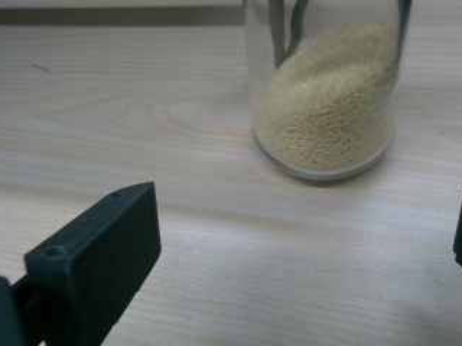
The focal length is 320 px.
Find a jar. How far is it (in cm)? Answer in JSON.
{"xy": [325, 43], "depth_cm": 15.9}
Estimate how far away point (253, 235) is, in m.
0.19
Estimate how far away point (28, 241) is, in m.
0.20
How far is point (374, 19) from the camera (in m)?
0.15
